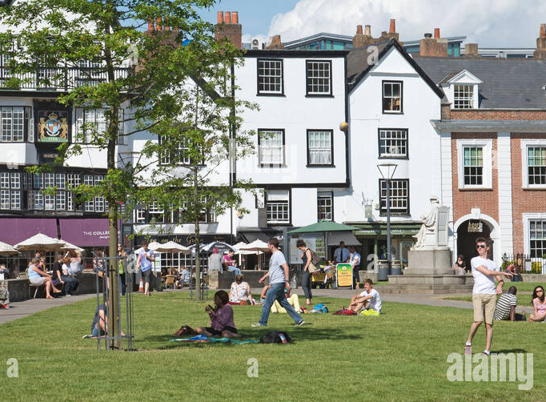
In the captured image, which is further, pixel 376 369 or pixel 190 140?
pixel 190 140

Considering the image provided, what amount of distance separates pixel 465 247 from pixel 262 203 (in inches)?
455

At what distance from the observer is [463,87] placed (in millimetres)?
57623

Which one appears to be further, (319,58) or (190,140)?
(319,58)

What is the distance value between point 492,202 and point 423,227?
19044 mm

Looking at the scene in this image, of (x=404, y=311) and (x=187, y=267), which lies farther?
(x=187, y=267)

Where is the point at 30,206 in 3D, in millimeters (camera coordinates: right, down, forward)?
(-12738, 273, 53961)

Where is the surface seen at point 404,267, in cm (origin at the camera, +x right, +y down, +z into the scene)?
(525, 266, 4130)

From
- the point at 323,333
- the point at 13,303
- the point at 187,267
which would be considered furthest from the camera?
the point at 187,267

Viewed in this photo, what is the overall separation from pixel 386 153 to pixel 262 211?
7643 millimetres

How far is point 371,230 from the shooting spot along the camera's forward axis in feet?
181

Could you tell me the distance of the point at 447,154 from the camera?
185 ft

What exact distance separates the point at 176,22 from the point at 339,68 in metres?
39.8

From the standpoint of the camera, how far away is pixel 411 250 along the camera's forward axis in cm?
3873

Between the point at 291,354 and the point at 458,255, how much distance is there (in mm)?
40556

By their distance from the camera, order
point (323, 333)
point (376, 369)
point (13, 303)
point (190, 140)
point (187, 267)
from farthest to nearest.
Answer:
point (187, 267) → point (13, 303) → point (323, 333) → point (190, 140) → point (376, 369)

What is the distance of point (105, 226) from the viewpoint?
55.4 metres

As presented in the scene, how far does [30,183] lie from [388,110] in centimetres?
1973

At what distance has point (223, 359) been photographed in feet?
52.6

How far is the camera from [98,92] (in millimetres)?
16383

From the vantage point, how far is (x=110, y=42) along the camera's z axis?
1665 cm

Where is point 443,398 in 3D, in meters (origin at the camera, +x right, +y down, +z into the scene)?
(2.00, 2.32, 12.18)

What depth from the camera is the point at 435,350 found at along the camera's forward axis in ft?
57.2
